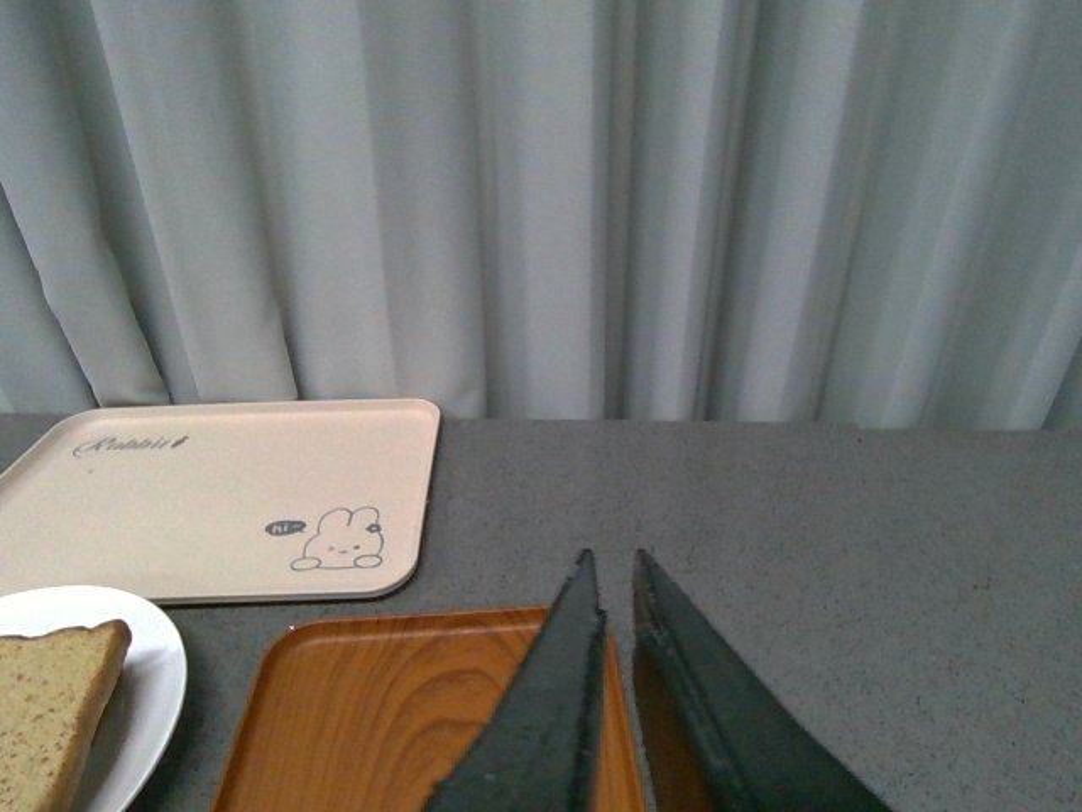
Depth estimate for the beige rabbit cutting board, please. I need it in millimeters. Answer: about 575 mm
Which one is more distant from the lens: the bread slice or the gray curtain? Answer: the gray curtain
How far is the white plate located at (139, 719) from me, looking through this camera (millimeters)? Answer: about 374 mm
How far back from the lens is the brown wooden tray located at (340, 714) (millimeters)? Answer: about 398 mm
